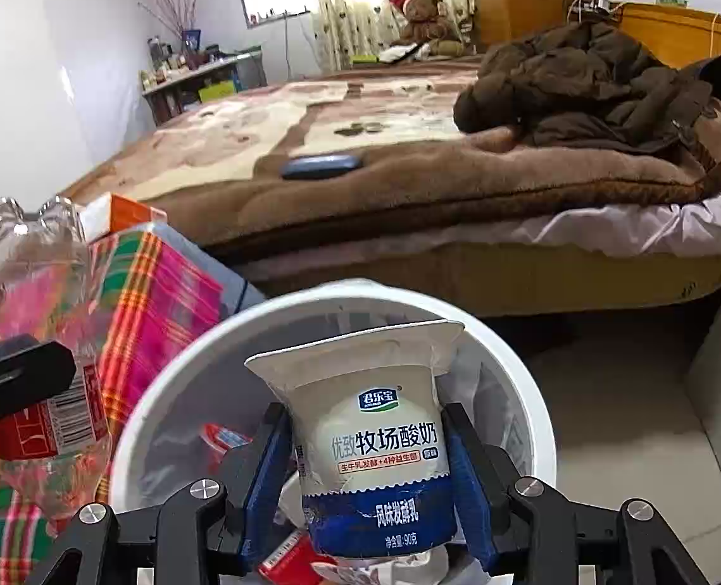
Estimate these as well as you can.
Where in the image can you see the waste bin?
column 535, row 405
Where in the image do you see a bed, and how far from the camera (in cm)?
column 438, row 183, 50 cm
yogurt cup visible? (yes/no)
yes
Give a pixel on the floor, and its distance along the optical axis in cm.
column 623, row 405, 65 cm
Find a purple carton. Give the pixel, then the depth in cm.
This image doesn't seem to have a purple carton in it.
